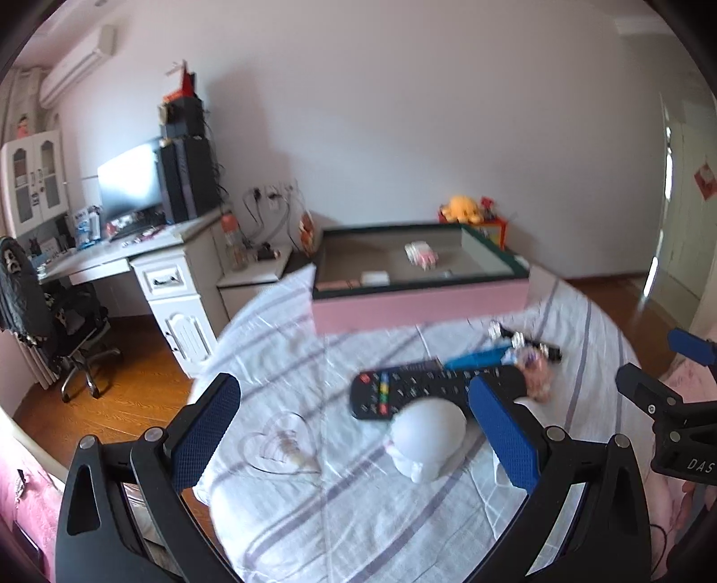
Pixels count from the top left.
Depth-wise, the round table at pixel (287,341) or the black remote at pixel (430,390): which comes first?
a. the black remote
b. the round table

a

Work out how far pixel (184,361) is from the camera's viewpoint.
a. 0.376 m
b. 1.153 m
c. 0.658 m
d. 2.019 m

b

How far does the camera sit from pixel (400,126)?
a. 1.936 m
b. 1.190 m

b

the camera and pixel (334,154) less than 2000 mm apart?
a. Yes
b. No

a

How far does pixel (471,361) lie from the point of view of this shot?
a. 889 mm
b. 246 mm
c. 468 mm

b

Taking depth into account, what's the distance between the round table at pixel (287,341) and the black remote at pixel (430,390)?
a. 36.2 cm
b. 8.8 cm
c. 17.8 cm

c

